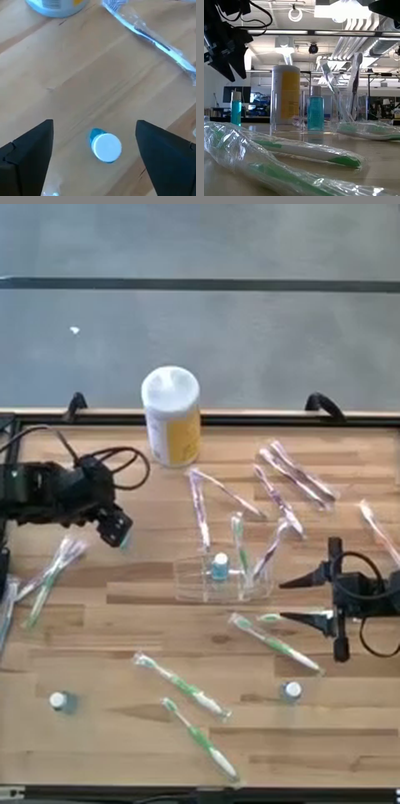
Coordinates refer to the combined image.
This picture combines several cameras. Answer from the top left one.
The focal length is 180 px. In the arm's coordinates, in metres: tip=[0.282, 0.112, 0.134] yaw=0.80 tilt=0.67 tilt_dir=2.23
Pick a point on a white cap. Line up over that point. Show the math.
White cap: pixel (106, 147)
Where the gripper would land: (75, 144)
Error right in the picture ≈ 0.017 m
Error up in the picture ≈ -0.009 m
Picture right, in the arm's axes = (cos(yaw), sin(yaw)) = (cos(0.80), sin(0.80)) = (0.697, 0.717)
Picture up, in the arm's axes = (-sin(yaw), cos(yaw)) = (-0.717, 0.697)
Move = error right * picture right + error up * picture up = 0.017 * (0.697, 0.717) + (-0.009) * (-0.717, 0.697) = (0.018, 0.006) m
Target = tip + move = (0.282, 0.112) + (0.018, 0.006) = (0.300, 0.118) m
Distance to move = sqrt(0.018^2 + 0.006^2) = 0.019 m
Lined up already (within 0.02 m)? 0.019 < 0.02, so yes
